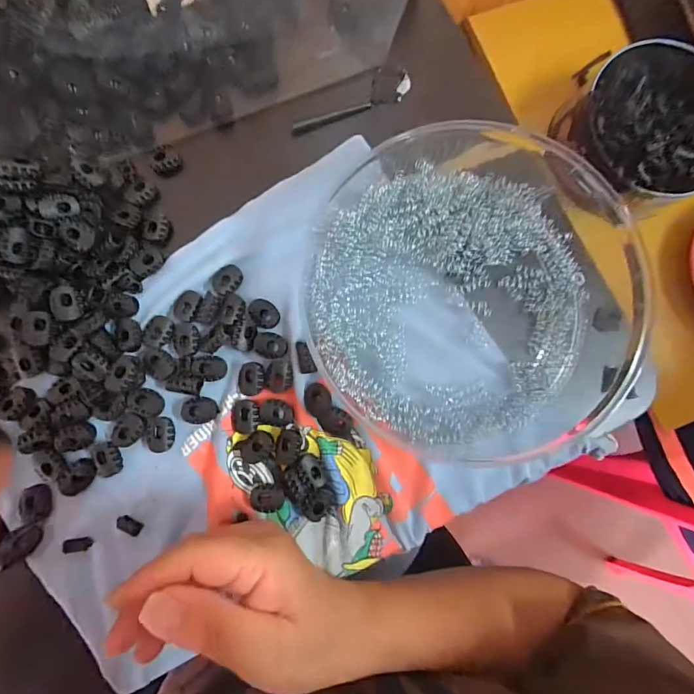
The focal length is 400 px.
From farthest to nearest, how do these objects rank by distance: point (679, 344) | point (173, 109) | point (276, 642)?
point (679, 344), point (173, 109), point (276, 642)

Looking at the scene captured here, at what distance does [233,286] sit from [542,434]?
22.7 cm

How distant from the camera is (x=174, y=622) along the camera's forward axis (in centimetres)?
17.6

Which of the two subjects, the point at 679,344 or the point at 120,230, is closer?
the point at 120,230

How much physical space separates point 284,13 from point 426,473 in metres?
0.35

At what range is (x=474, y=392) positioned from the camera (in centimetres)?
26.6

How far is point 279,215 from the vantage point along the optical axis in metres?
0.28

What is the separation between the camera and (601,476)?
2.679 feet

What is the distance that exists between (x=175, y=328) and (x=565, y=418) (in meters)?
0.27

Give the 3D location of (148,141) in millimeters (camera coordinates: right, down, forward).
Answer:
(-145, -150, 278)

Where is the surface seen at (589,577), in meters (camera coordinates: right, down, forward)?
(0.605, 0.573, 1.059)

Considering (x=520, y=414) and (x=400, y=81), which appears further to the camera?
(x=400, y=81)

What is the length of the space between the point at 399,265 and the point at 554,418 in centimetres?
14.4

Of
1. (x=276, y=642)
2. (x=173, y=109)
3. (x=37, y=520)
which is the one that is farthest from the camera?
(x=173, y=109)

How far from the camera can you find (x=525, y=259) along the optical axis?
277 mm

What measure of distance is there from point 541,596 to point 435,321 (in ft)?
0.70

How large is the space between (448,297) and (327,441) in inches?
4.94

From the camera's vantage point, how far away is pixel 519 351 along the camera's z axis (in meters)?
0.27

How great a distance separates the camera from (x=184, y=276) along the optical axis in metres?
0.27

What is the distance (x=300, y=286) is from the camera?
272mm

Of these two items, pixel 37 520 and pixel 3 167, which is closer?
pixel 3 167

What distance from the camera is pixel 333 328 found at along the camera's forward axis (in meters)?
0.26

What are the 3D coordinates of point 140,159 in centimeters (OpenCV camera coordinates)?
(-14.9, -13.6, 27.7)
